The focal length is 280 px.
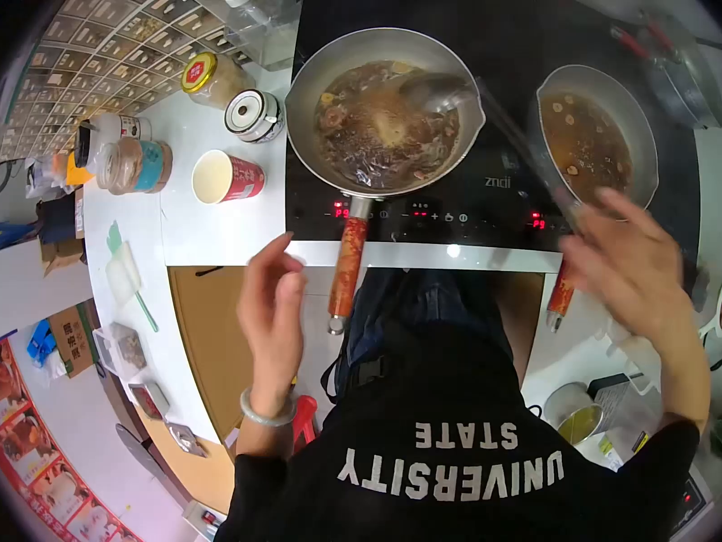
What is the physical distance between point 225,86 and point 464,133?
1.330 ft

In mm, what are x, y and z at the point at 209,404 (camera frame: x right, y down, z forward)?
(-479, 408, 695)

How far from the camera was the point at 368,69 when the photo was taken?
0.314 metres

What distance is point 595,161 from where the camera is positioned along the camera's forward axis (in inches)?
11.01

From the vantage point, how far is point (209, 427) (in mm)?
678

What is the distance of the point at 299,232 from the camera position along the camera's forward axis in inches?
16.08

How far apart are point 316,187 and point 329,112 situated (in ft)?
0.366

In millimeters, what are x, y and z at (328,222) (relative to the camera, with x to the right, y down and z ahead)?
(-47, -70, 396)

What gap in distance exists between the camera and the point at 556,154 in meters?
0.299

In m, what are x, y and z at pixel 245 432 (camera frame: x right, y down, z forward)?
(-0.150, 0.203, 0.287)

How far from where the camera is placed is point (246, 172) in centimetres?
40.6

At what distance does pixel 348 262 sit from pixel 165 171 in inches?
21.36

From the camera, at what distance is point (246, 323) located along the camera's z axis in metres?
0.229

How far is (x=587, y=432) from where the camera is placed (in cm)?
39.7

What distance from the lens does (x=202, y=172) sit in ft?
1.198

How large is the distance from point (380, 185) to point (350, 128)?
9.1 cm
